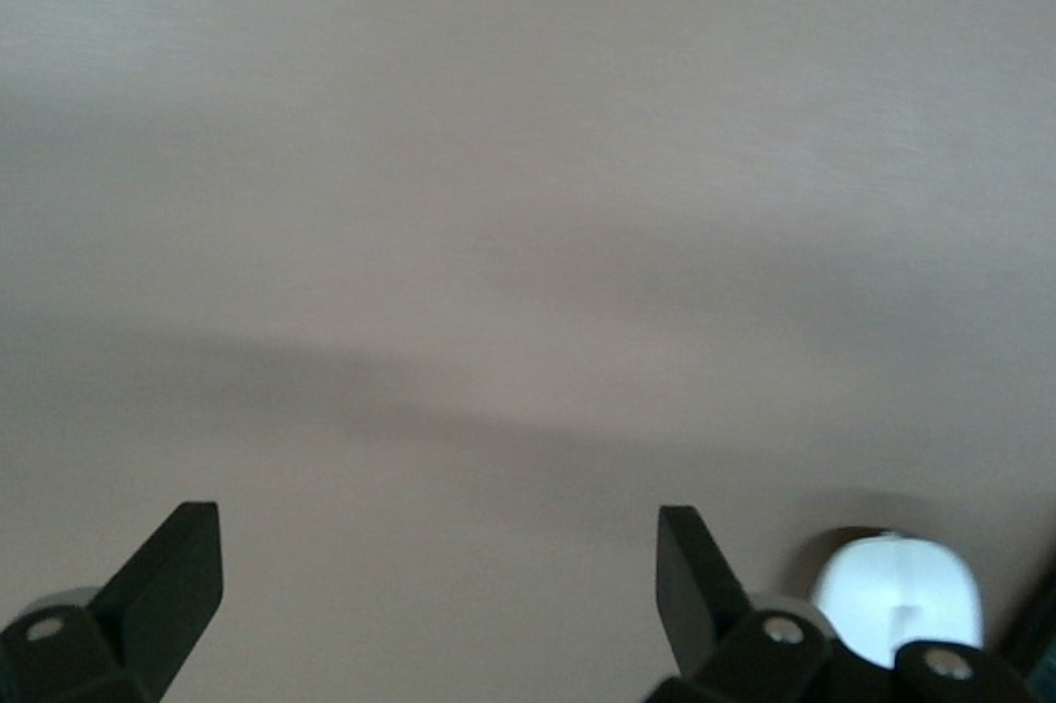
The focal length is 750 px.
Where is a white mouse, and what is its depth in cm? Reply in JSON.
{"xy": [891, 590], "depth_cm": 25.5}
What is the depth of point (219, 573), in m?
0.152
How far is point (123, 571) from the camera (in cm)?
12.2
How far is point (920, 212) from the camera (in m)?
0.251
